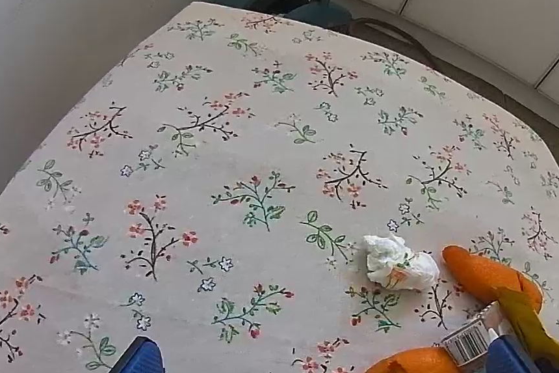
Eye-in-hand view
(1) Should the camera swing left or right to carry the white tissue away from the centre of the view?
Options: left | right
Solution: left
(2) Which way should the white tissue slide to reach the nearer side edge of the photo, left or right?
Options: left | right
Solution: right
